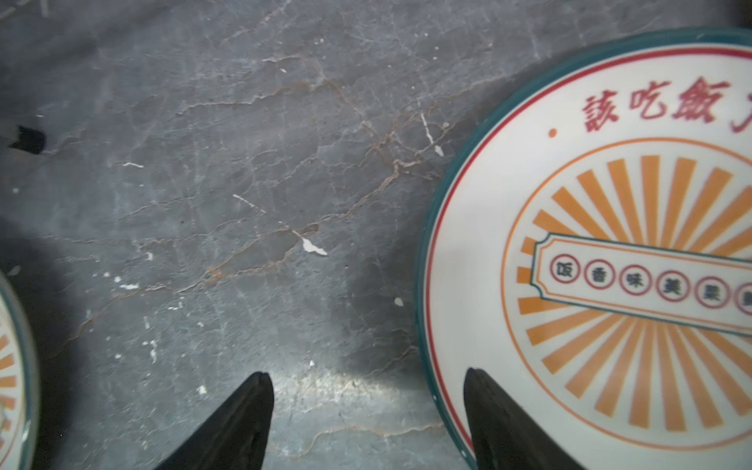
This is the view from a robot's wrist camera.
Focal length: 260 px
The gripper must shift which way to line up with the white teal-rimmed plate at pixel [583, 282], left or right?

right

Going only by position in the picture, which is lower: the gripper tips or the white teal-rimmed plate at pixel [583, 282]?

the gripper tips

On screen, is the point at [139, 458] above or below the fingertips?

below

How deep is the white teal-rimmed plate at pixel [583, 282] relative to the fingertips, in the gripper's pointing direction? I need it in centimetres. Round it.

4

